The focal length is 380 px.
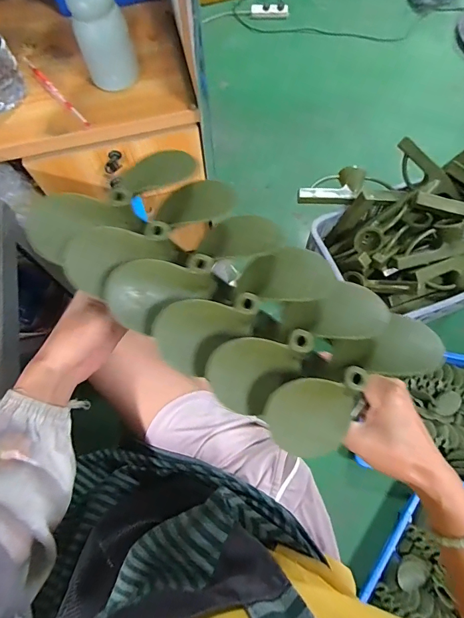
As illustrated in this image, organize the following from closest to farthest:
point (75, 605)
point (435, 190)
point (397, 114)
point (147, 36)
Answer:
point (75, 605)
point (147, 36)
point (435, 190)
point (397, 114)

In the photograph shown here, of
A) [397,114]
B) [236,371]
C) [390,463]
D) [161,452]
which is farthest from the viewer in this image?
[397,114]

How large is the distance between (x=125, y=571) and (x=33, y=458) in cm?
18.8

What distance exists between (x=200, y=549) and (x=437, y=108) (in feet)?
6.535

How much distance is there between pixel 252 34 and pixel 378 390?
6.761 feet

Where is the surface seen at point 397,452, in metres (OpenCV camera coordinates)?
(0.143, 0.124, 0.328)

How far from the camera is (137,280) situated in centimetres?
30.7

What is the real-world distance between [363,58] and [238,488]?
205.4 centimetres

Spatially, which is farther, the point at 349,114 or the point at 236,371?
the point at 349,114

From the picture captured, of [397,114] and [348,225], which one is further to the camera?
[397,114]

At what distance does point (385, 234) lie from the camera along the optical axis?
1.047 meters

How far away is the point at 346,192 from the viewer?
1054 millimetres

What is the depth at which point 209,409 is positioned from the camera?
0.584 metres

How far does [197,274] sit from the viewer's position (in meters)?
0.325

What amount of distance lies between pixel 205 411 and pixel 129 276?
1.107 feet

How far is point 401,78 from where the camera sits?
176.9 cm

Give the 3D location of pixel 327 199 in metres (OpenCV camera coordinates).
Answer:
(0.270, -0.312, 1.075)

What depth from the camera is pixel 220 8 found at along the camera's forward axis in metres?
1.792

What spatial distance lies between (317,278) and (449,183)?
945 millimetres

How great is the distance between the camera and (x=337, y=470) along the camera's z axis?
1078 millimetres

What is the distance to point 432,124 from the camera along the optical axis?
66.71 inches

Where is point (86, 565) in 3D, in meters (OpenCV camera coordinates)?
(-0.173, 0.305, 0.450)

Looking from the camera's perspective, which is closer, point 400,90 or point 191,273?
point 191,273
